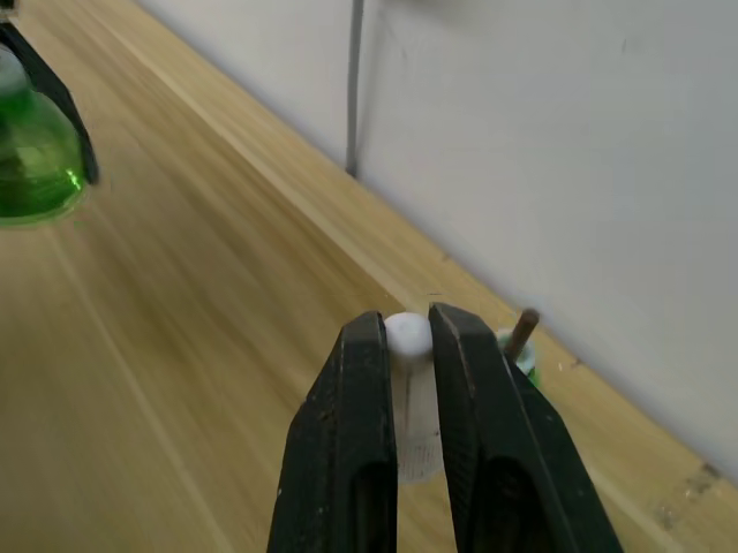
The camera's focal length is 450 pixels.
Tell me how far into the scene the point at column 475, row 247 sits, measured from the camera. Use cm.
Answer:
27.1
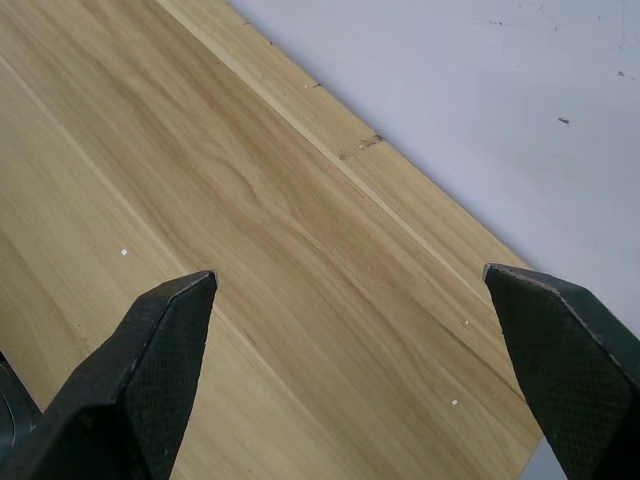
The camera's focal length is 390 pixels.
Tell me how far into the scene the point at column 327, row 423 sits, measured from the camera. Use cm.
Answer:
21.0
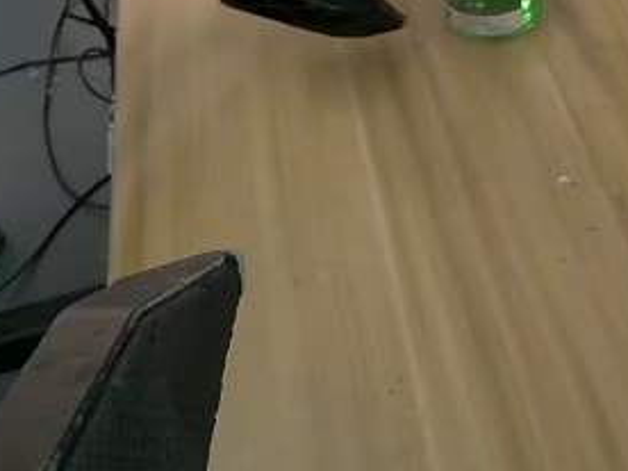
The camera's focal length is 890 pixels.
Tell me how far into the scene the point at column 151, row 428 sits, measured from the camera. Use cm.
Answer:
8.0
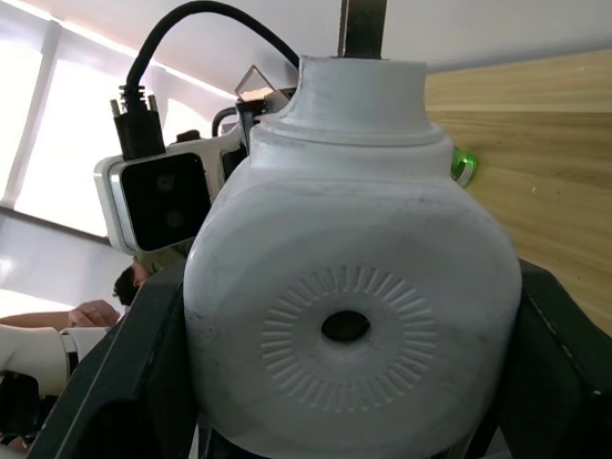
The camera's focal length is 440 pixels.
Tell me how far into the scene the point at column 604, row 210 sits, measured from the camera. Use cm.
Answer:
29.9
